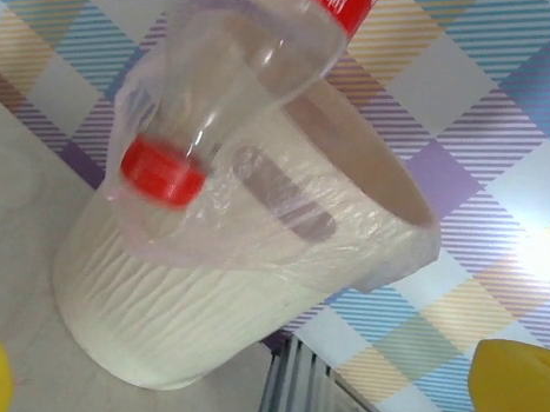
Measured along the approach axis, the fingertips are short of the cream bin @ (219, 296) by 8.8 inches.
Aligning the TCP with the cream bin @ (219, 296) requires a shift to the left.
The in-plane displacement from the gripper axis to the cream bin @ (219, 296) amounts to 0.5 inches left and 6.4 inches down.
